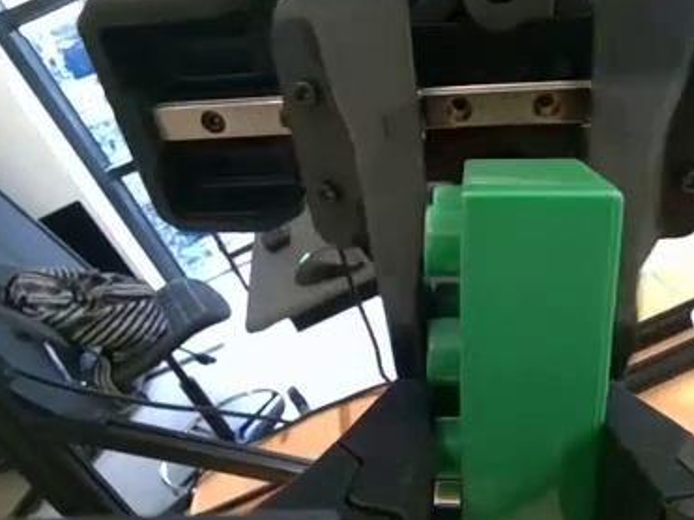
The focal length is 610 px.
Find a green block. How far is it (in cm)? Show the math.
Pixel: (541, 240)
Opposite edges: (461, 382), (607, 389)
Size in the image = sqrt((607 - 461)^2 + (389 - 382)^2) = 146 px
True size: about 1.9 cm
Distance = focal length * true size / size in the image = 610 * 1.9 / 146 = 7.9 cm
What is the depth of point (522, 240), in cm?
7.7
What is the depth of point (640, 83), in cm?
11.0
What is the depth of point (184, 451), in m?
0.514
